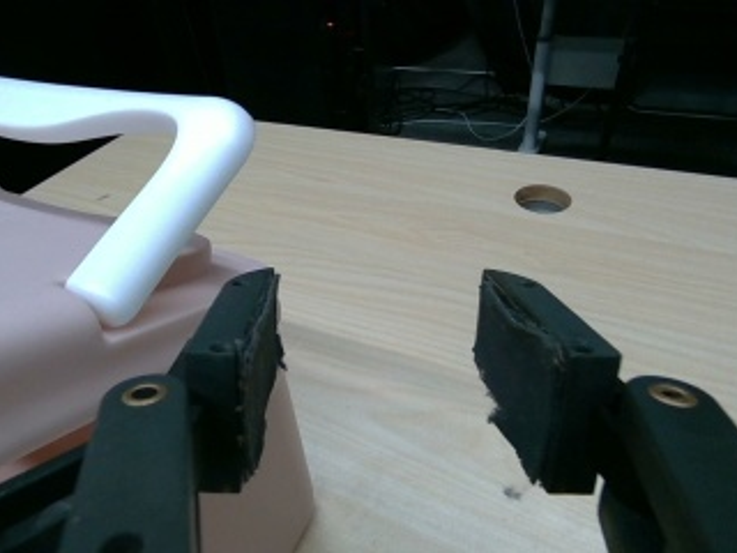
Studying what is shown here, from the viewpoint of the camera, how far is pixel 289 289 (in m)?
0.397

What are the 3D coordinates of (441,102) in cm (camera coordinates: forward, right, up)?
(217.0, 30.7, 74.7)

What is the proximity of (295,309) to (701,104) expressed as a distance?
3.611ft

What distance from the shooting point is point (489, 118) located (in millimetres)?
2017

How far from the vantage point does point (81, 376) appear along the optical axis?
0.102 metres

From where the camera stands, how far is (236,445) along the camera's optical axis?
0.073 meters

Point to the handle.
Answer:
(160, 217)

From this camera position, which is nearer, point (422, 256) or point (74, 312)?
point (74, 312)

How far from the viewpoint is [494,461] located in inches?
10.98

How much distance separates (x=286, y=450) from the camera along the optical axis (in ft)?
0.699

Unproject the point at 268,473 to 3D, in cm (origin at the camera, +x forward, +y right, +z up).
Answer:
(20.4, -4.2, -8.1)

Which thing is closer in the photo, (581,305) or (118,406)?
(118,406)

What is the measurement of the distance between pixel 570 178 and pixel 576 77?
4.176 feet

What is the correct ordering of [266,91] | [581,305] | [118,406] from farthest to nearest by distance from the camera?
[266,91]
[581,305]
[118,406]

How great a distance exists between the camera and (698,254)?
0.399m

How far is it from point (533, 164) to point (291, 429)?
409 mm

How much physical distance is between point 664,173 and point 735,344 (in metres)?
0.218

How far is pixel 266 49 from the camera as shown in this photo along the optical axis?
1.666 m
